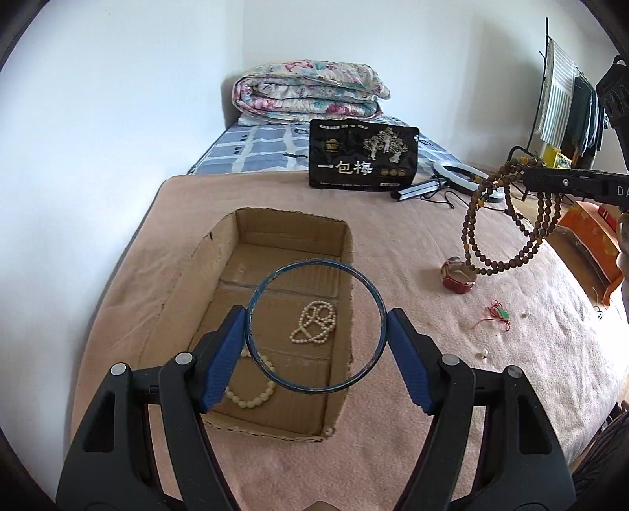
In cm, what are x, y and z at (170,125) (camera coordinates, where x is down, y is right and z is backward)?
(-31.4, -37.2, -48.3)

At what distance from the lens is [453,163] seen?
0.714 m

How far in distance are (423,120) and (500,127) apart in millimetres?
847

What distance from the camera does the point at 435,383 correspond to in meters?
0.063

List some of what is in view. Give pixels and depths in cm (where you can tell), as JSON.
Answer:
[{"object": "cardboard box", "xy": [177, 299], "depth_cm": 21.8}, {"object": "blue bangle", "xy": [315, 326]}]

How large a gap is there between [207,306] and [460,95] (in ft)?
6.796

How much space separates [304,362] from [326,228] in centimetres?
17.3

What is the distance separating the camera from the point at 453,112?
4.741ft

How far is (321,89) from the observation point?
0.942 m

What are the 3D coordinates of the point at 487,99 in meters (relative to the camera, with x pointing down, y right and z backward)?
(-1.223, 1.426, -1.336)

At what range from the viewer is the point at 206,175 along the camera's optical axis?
52.7cm

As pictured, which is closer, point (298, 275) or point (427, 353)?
point (427, 353)

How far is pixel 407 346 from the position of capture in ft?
0.277

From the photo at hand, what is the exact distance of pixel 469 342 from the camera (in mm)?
244

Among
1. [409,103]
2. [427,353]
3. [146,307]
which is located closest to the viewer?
[427,353]

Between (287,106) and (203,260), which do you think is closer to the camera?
(203,260)

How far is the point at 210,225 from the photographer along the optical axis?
0.393m

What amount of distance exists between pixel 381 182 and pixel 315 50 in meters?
1.272
